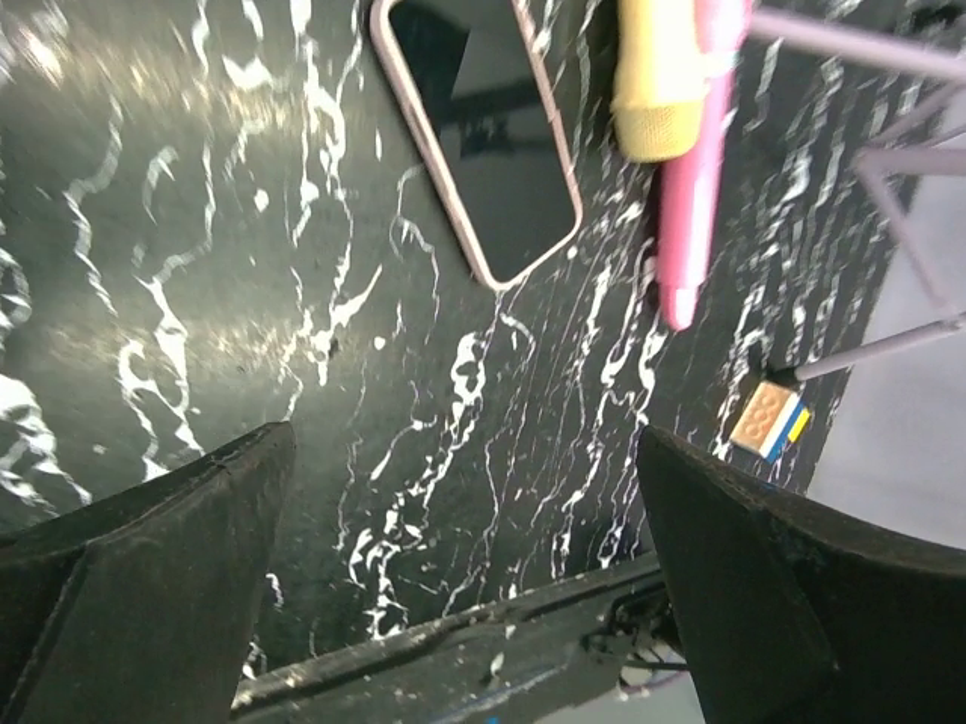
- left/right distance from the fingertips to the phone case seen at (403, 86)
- Left 0.028 metres
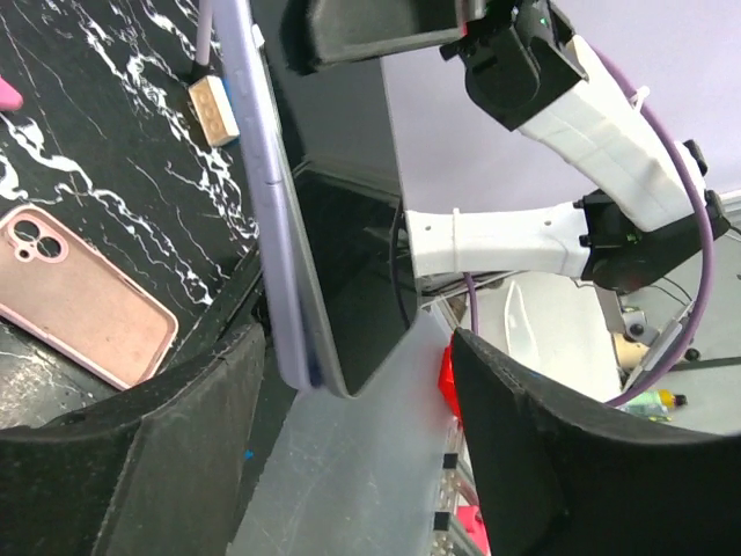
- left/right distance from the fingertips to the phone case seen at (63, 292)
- Left 0.220 metres
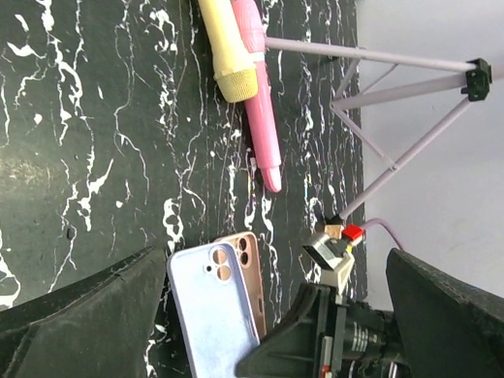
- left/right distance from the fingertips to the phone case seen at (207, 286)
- Left 0.072 metres
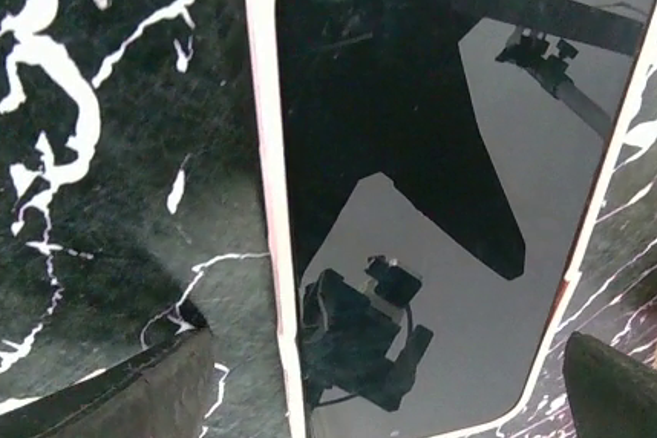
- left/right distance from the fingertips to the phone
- Right 0.011 metres
